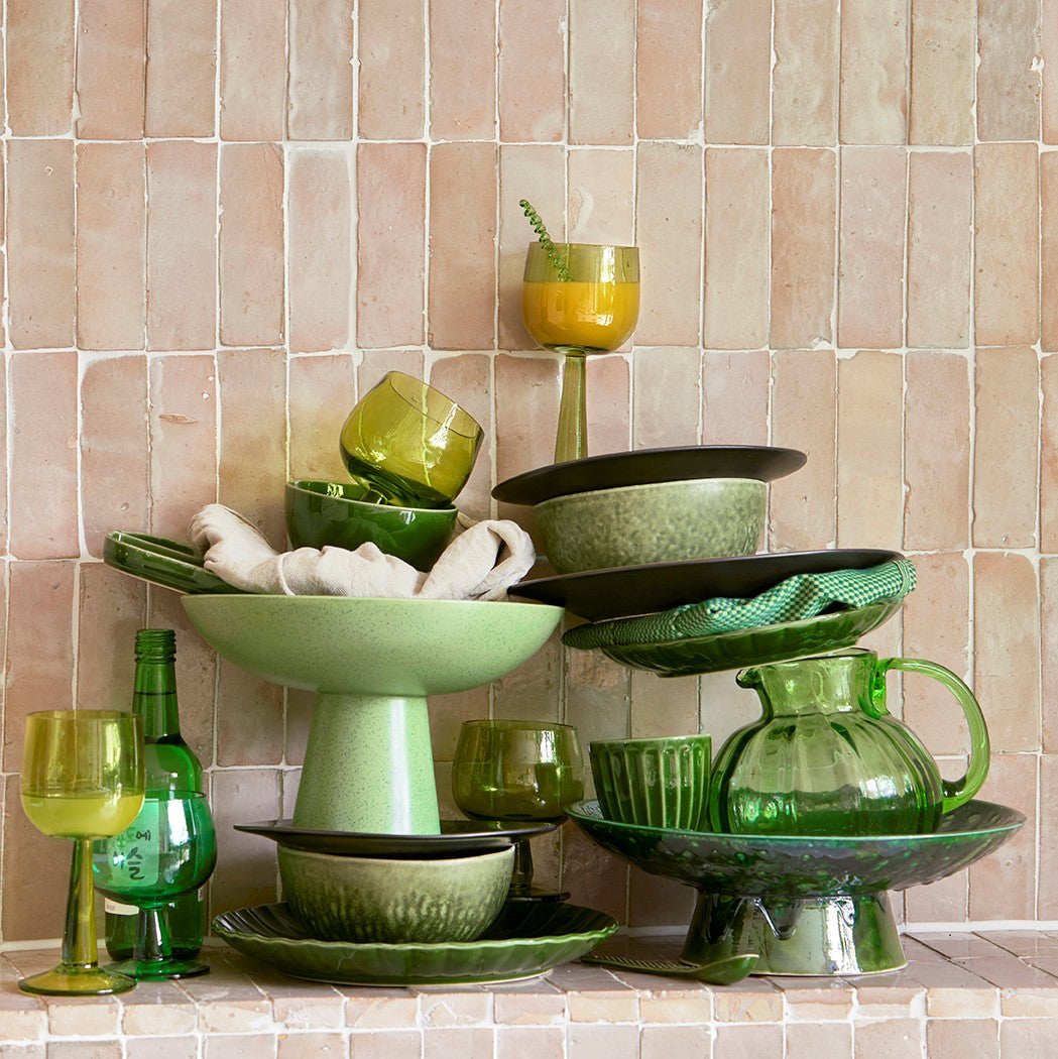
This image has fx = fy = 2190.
Measured along its longest side, the green checkered cloth located at x=753, y=610 is about 0.23 meters.
The estimate for the length of the green scalloped plate located at x=414, y=961 is 0.26 meters.
Relative to the camera, the green checkered cloth located at x=753, y=610 sits at a depth of 1.44 meters.
Along the camera's viewing axis, the white linen napkin located at x=365, y=565 is 1.46 meters out.
